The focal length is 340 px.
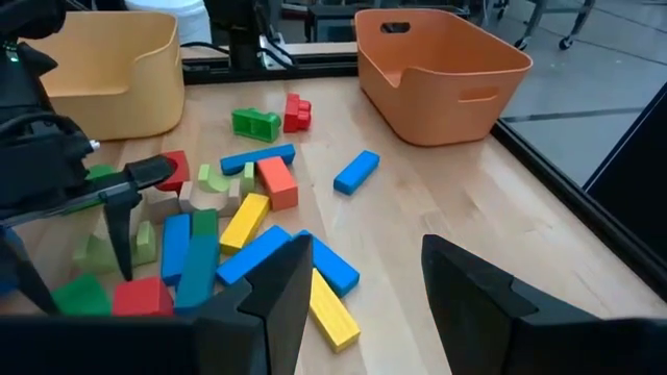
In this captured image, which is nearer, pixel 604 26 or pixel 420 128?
pixel 420 128

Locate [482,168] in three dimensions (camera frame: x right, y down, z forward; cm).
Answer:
(19.9, -2.9, 46.0)

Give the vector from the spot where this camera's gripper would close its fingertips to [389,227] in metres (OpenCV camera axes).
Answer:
(0.048, 0.024, 0.264)

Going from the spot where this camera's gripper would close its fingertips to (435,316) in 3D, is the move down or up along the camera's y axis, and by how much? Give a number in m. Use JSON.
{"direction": "down", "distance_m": 0.017}

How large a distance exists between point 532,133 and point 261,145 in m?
2.101

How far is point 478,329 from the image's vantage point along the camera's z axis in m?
0.071

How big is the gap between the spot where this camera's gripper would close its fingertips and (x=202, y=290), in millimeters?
213

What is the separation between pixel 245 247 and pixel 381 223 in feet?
0.487

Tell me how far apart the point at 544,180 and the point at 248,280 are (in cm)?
47.0

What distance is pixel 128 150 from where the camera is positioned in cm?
44.9

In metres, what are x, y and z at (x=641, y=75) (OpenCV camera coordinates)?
(2.603, -0.969, 2.859)

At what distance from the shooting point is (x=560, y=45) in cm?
330.6

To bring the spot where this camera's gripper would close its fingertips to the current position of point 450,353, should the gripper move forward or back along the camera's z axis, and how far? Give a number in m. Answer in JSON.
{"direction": "back", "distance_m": 0.024}

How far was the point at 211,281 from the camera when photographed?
0.286 m

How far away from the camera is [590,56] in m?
3.144

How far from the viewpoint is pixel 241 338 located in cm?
4.9

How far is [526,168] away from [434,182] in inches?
5.65

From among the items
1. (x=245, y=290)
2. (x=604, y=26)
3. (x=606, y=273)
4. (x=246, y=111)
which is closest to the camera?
(x=245, y=290)

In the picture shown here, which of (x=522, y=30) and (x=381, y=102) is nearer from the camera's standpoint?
(x=381, y=102)

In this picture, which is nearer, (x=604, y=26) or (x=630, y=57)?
(x=630, y=57)

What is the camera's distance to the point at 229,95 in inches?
22.71

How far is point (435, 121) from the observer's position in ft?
1.477

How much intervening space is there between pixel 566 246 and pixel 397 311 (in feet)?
0.696

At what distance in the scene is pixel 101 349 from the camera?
0.120ft

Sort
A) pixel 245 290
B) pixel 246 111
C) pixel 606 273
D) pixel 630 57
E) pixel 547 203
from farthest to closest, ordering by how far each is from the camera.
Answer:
pixel 630 57, pixel 246 111, pixel 547 203, pixel 606 273, pixel 245 290

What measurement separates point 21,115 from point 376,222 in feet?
1.041

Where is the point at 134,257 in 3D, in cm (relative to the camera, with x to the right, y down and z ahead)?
(-18.7, 6.4, 31.3)
